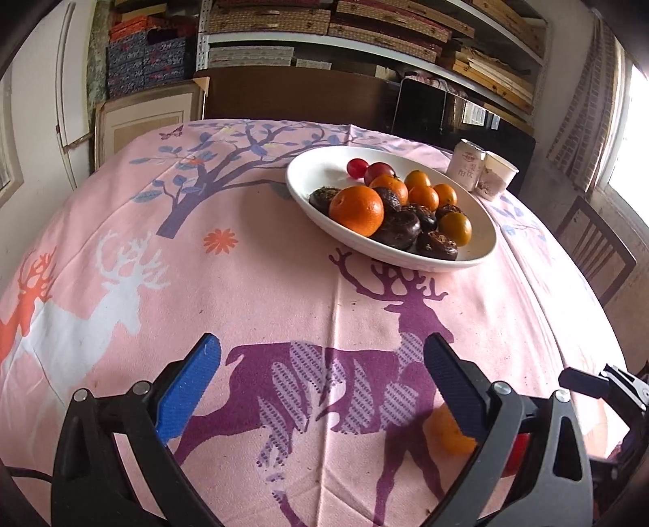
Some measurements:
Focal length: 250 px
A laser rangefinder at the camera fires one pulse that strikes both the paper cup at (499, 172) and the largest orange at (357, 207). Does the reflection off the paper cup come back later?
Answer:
yes
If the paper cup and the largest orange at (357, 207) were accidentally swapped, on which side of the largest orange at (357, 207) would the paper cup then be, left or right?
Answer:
left
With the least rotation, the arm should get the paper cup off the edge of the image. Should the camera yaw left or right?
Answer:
left
